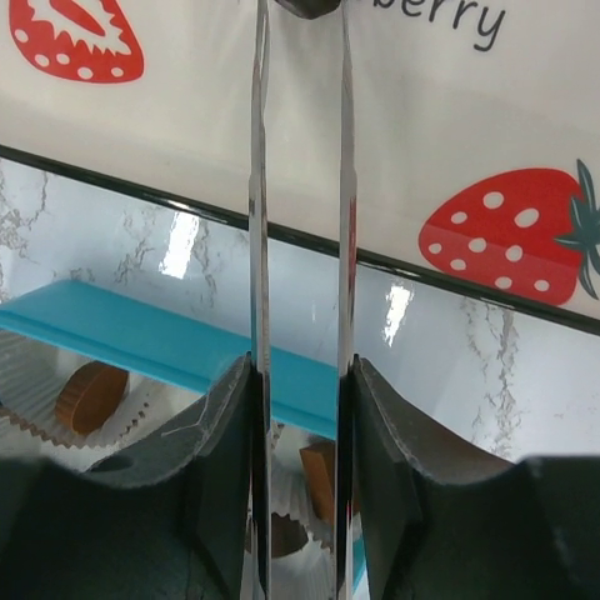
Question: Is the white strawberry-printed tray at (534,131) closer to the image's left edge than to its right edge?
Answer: no

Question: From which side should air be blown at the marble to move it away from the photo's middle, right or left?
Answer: left

